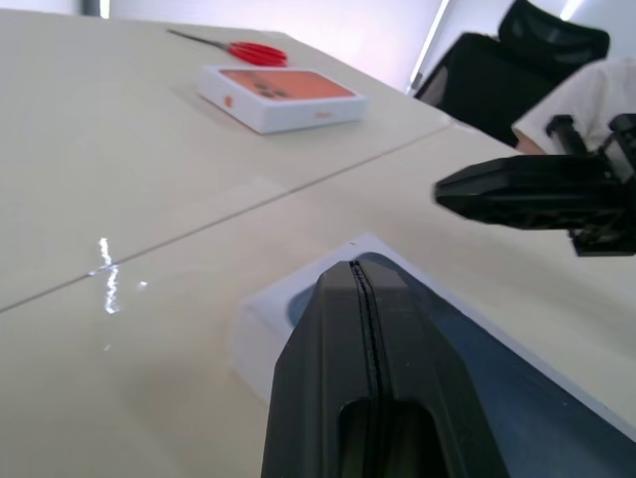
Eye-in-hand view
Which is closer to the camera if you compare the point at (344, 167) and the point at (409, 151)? Looks like the point at (344, 167).
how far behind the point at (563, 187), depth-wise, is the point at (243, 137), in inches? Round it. Estimated 7 inches.
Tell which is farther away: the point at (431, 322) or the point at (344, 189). The point at (344, 189) is more distant.
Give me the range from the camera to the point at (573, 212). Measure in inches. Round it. Its depth is about 7 inches.
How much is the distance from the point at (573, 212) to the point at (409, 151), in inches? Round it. ~12 inches
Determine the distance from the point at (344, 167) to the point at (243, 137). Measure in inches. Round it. It's about 4 inches.
